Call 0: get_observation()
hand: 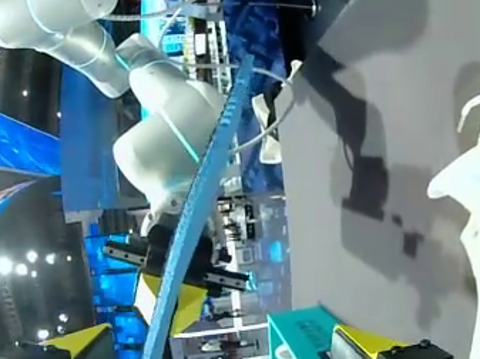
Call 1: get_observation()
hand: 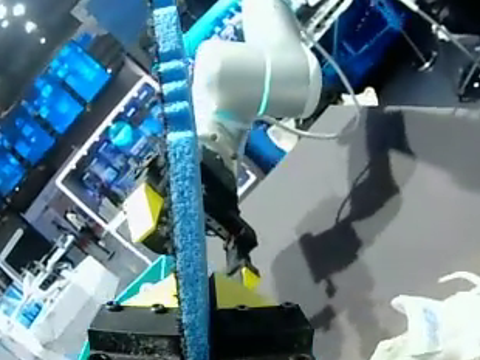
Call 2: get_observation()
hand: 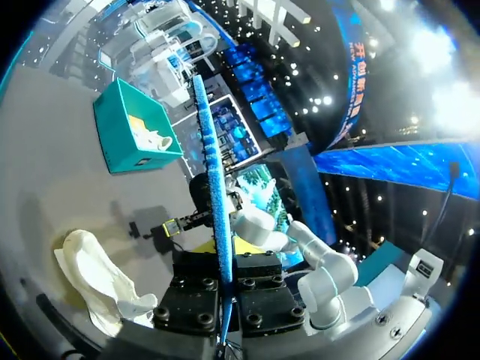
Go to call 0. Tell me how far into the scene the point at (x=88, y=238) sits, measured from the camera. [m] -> About 5.28 meters
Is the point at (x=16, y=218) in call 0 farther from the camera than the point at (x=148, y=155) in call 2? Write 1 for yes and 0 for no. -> 1
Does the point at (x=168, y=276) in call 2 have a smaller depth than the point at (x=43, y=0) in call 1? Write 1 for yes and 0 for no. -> 1
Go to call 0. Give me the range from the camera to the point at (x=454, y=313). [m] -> About 0.26 meters
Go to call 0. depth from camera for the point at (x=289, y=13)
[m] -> About 2.57 meters
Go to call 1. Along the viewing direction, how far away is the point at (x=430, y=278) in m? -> About 0.34 meters
